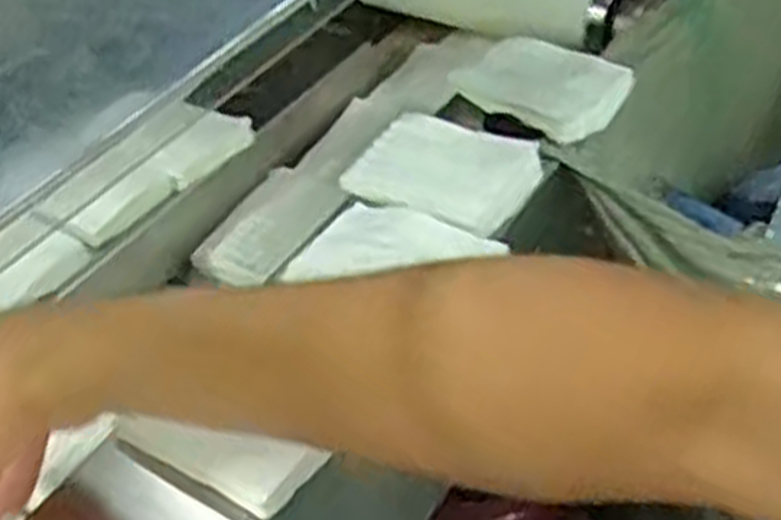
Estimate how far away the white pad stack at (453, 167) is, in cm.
67.1
